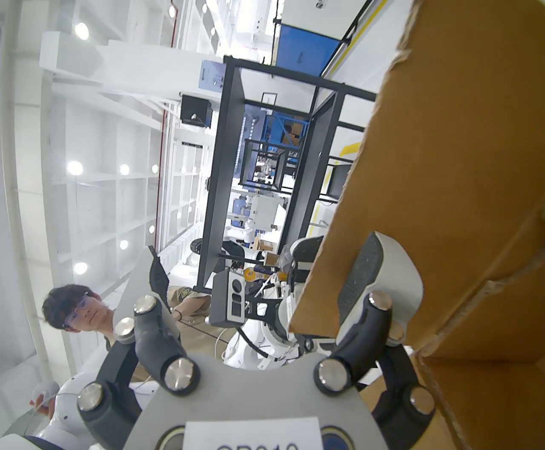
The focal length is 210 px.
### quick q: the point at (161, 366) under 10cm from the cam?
yes

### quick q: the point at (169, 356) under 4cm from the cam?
no

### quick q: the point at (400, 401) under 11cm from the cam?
yes

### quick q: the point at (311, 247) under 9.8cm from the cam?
no

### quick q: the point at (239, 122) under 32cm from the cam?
no

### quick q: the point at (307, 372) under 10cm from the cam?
yes

